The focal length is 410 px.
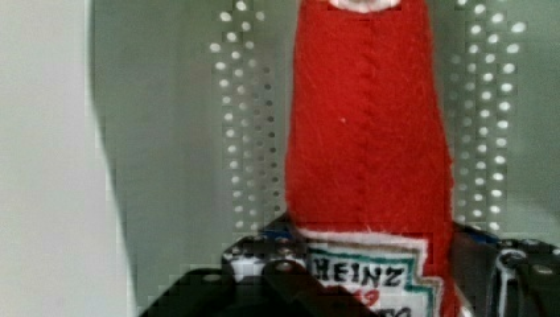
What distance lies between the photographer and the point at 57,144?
186 mm

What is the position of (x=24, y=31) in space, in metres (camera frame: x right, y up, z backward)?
(-0.114, 0.054, -0.178)

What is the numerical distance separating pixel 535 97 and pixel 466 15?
0.163ft

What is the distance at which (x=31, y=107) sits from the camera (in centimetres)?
18.1

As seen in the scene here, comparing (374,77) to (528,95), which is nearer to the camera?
(374,77)

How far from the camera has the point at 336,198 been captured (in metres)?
0.14

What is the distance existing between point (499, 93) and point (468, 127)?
21mm

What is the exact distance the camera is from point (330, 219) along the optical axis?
0.14m

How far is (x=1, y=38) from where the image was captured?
17.7 cm

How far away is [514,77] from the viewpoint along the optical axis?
0.19 metres

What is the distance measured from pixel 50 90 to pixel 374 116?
142mm

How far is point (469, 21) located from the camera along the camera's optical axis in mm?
182

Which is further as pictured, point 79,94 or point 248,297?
point 79,94

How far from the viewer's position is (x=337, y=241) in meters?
0.14

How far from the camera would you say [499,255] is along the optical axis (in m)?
0.12

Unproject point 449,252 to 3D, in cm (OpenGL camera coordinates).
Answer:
(5.8, -3.5, -14.4)

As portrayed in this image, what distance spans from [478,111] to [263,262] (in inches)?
5.15

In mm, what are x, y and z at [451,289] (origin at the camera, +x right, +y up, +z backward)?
(58, -48, -145)

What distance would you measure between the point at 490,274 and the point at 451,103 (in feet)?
0.29

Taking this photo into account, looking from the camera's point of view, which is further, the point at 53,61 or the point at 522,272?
the point at 53,61
